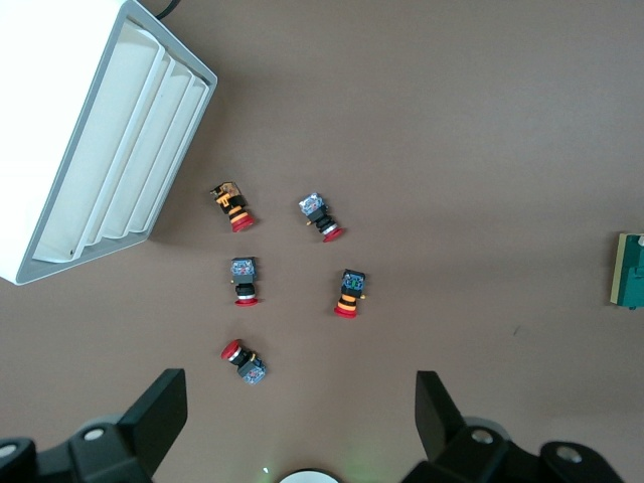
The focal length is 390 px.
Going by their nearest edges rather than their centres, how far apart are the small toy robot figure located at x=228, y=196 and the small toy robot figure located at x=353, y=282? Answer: about 0.164 m
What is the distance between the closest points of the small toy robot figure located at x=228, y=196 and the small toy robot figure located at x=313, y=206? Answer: about 0.075 m
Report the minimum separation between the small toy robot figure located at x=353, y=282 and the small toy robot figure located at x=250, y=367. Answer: about 0.156 m
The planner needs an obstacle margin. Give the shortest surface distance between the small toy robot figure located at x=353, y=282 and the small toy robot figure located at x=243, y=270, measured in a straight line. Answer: about 0.129 m
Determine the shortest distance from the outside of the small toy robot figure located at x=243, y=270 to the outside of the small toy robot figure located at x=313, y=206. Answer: about 0.110 m
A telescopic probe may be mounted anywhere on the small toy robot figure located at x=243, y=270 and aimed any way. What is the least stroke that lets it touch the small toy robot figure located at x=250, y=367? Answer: about 0.067 m
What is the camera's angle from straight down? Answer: about 10°
